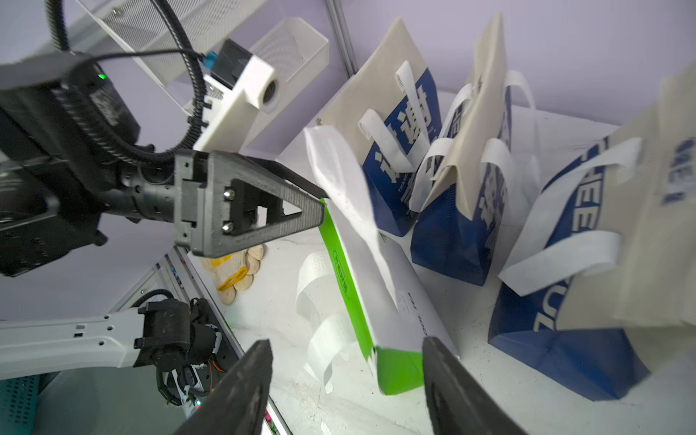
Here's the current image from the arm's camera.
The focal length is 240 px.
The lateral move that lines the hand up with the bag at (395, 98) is 7.1 centimetres to the right.
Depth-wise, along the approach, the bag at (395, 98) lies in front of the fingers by 32.1 centimetres.
